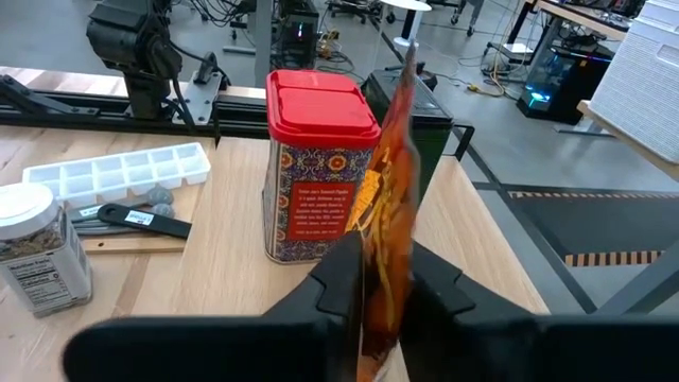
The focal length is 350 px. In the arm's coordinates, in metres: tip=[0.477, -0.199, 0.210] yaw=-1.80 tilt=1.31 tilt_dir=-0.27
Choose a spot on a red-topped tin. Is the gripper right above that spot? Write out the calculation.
Red-topped tin: pixel (319, 163)
Going straight down, the gripper lands at: (371, 247)
Offset right in the picture ≈ -0.019 m
Offset up in the picture ≈ 0.045 m
Picture right, in the arm's axes = (cos(yaw), sin(yaw)) = (cos(-1.80), sin(-1.80)) = (-0.227, -0.974)
Picture up, in the arm's axes = (-sin(yaw), cos(yaw)) = (0.974, -0.227)
Move = offset right · picture right + offset up · picture up = -0.019 · (-0.227, -0.974) + 0.045 · (0.974, -0.227) = (0.048, 0.008) m
Goal = tip + move = (0.477, -0.199) + (0.048, 0.008) = (0.525, -0.191) m
Distance to move = √(0.048² + 0.008²) = 0.049 m
Lined up (within 0.02 m)? 0.049 ≥ 0.02, so no
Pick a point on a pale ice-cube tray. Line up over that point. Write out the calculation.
Pale ice-cube tray: pixel (118, 171)
Going straight down, the gripper lands at: (371, 247)
Offset right in the picture ≈ -0.241 m
Offset up in the picture ≈ 0.255 m
Picture right, in the arm's axes = (cos(yaw), sin(yaw)) = (cos(-1.80), sin(-1.80)) = (-0.227, -0.974)
Picture up, in the arm's axes = (-sin(yaw), cos(yaw)) = (0.974, -0.227)
Move = offset right · picture right + offset up · picture up = -0.241 · (-0.227, -0.974) + 0.255 · (0.974, -0.227) = (0.303, 0.177) m
Goal = tip + move = (0.477, -0.199) + (0.303, 0.177) = (0.780, -0.022) m
Distance to move = √(0.303² + 0.177²) = 0.351 m
Lined up already (within 0.02 m)? 0.351 ≥ 0.02, so no
